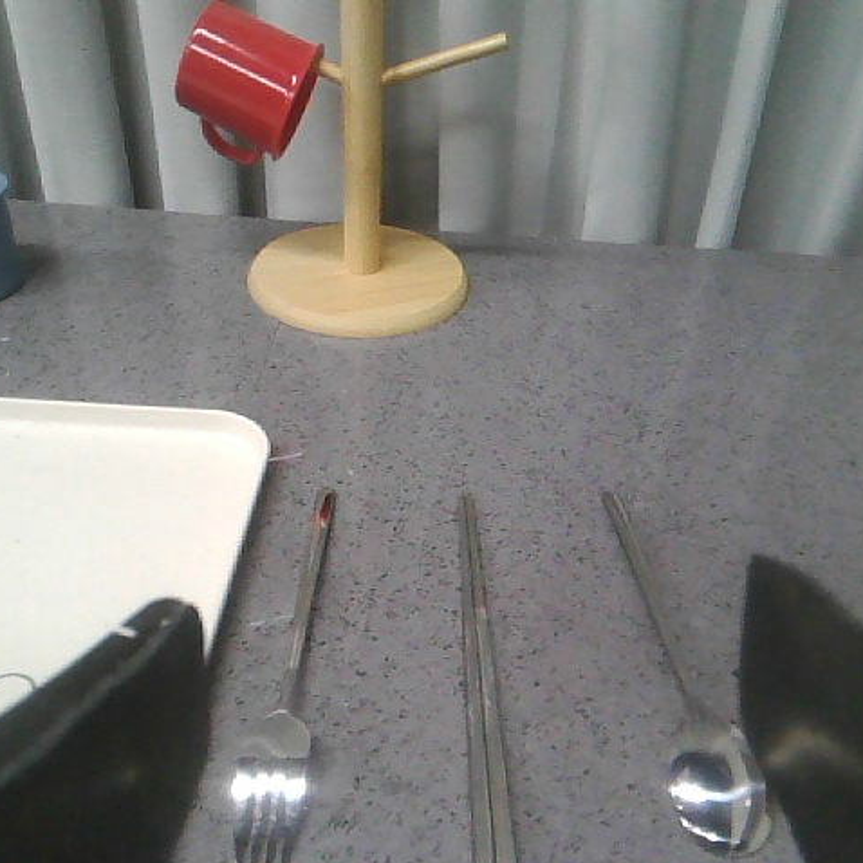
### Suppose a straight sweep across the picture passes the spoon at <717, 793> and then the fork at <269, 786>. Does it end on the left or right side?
left

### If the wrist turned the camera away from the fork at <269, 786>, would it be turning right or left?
right

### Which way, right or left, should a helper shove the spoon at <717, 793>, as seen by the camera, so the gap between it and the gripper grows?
right

